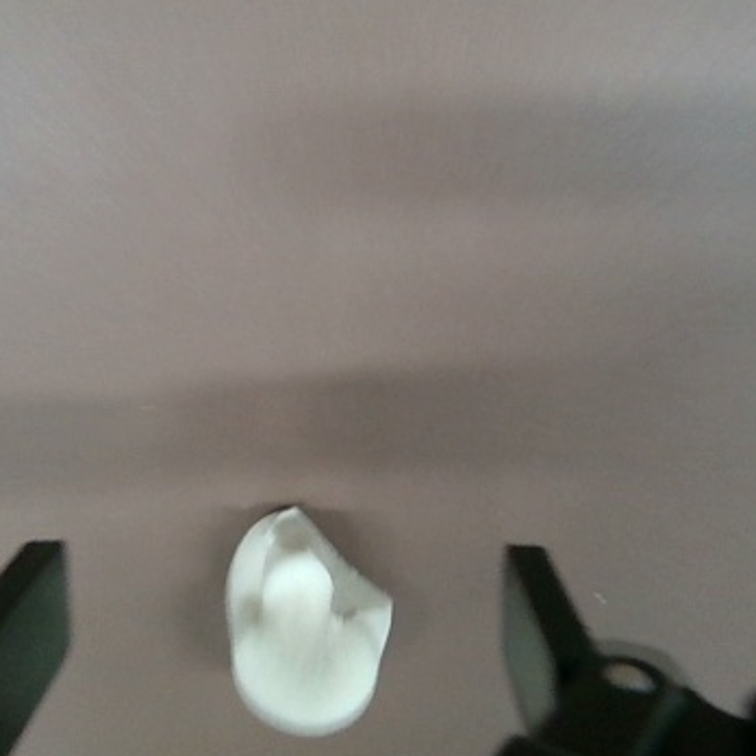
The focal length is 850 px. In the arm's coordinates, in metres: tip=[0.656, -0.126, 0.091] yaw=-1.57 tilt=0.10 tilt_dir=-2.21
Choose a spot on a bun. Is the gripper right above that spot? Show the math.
Bun: pixel (307, 635)
Spot straight below the gripper: (279, 450)
Offset right in the picture ~ 0.006 m
Offset up in the picture ~ -0.047 m
Picture right, in the arm's axes = (cos(yaw), sin(yaw)) = (cos(-1.57), sin(-1.57)) = (0.001, -1.000)
Picture up, in the arm's axes = (-sin(yaw), cos(yaw)) = (1.000, 0.001)
Move = offset right * picture right + offset up * picture up = 0.006 * (0.001, -1.000) + (-0.047) * (1.000, 0.001) = (-0.047, -0.006) m
New position = tip + move = (0.656, -0.126) + (-0.047, -0.006) = (0.609, -0.132) m
Length of the move = sqrt((-0.047)**2 + (-0.006)**2) = 0.047 m
Lined up (within 0.02 m)? 0.047 >= 0.02, so no
